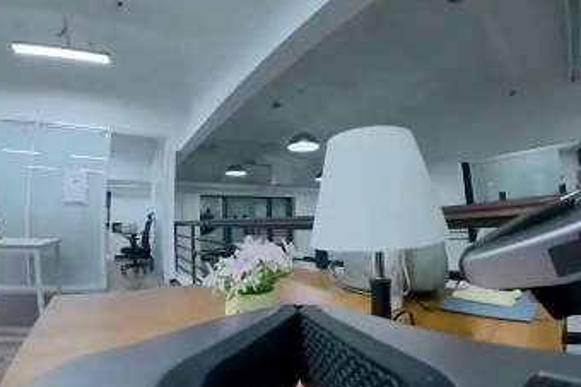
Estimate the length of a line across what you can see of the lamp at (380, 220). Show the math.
Physical span ≈ 17.8 cm
Edges: (313, 244), (435, 201)
Apparent span = √((435 - 313)² + (244 - 201)²) = 129 px
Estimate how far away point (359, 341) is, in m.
0.07
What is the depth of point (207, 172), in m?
5.31
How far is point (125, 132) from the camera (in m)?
3.62
